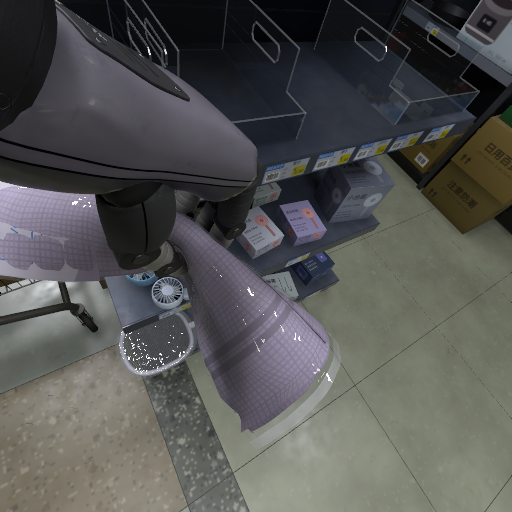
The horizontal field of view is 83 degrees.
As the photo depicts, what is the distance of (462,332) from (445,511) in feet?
2.60

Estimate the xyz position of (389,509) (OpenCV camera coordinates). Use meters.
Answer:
(0.475, 0.903, 1.034)

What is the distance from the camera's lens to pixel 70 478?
2.956 ft

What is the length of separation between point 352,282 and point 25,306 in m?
1.46

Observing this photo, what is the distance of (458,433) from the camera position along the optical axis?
122.7 cm

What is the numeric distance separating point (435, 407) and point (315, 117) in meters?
1.34

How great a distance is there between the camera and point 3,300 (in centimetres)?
112.7

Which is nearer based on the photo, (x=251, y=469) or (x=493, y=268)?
(x=251, y=469)

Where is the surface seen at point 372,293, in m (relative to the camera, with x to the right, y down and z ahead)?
(0.609, 0.196, 1.516)

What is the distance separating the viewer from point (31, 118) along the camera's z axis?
0.07 m

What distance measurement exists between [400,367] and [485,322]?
25.53 inches

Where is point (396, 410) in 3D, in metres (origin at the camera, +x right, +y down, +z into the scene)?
(0.592, 0.651, 1.223)

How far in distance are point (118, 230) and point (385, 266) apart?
1.71 meters

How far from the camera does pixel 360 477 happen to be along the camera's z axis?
106.7 centimetres

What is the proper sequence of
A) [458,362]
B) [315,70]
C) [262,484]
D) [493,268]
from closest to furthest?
1. [315,70]
2. [262,484]
3. [458,362]
4. [493,268]

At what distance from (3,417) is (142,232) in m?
1.26

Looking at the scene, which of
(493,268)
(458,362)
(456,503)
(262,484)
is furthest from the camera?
(493,268)

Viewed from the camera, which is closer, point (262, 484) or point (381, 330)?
point (262, 484)

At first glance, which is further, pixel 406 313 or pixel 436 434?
pixel 406 313

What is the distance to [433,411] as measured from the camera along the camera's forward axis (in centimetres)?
125.4

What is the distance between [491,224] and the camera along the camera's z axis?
2050mm

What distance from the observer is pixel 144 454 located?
0.97m

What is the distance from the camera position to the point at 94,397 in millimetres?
1024
